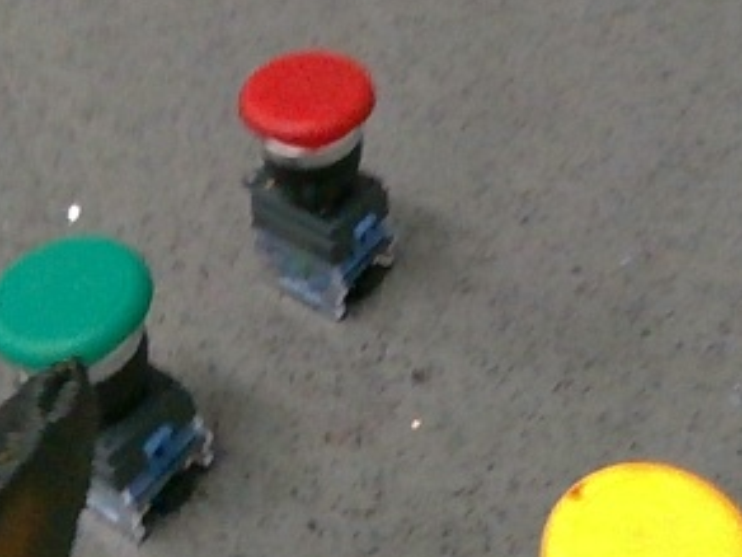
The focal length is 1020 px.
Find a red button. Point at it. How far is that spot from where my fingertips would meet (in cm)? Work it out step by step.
Where the fingertips would meet: at (451, 387), depth ≈ 10.0 cm
Red button: at (306, 97), depth ≈ 28.0 cm
Forward = object depth − fingertip depth = 28.0 − 10.0 = 18.0 cm
Right of the fingertips ≈ -2.6 cm
Down from the fingertips ≈ -3.9 cm
Straight-line distance = √(forward² + right² + down²) = √(18.0² + (-2.6)² + (-3.9)²) = 18.6 cm
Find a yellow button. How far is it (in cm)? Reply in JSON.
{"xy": [651, 555], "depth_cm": 17.8}
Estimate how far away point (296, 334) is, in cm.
31.4
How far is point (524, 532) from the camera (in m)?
0.262
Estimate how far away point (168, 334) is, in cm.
31.5
